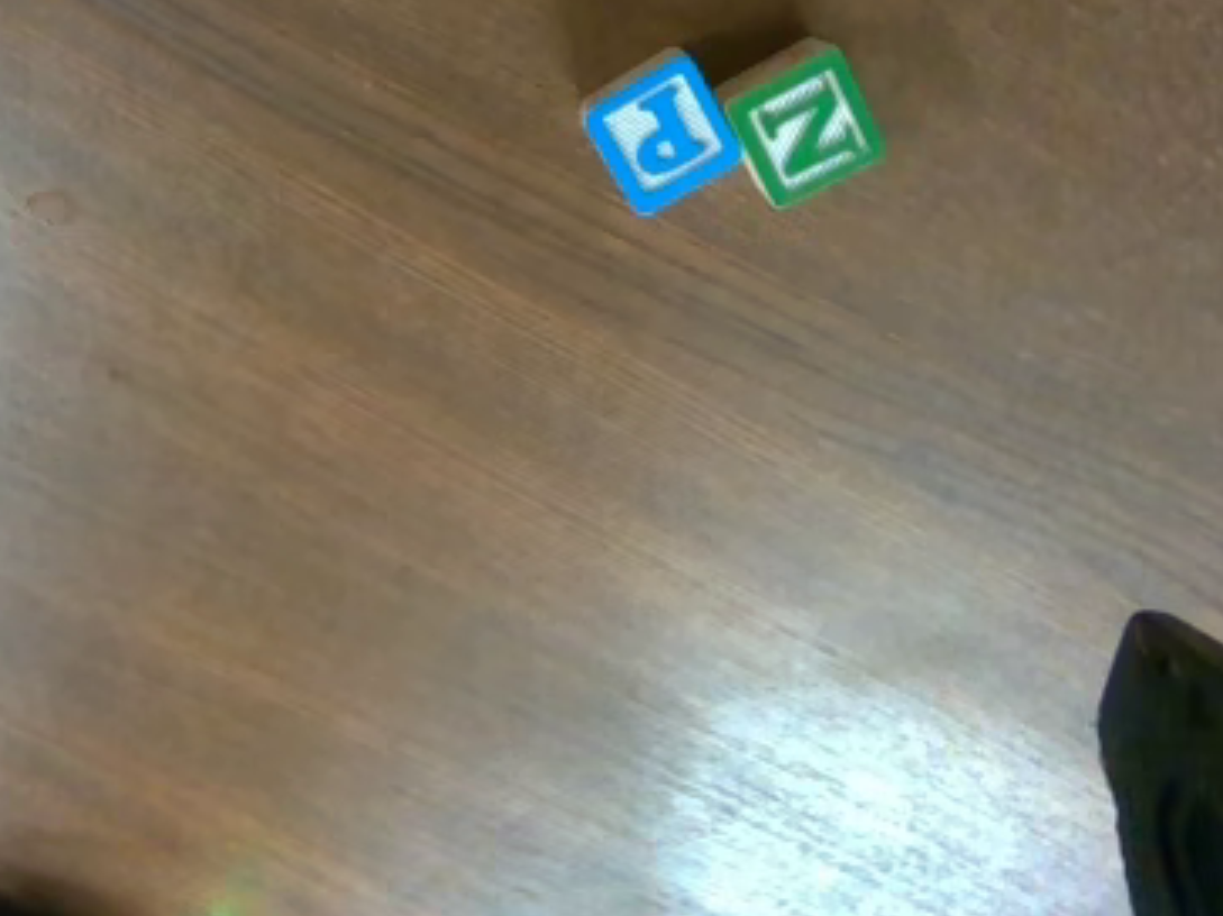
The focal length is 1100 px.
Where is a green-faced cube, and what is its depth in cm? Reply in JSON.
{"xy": [800, 112], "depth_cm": 26.3}
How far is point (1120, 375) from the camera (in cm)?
30.9
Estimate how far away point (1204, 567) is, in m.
0.33
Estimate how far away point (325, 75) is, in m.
0.30
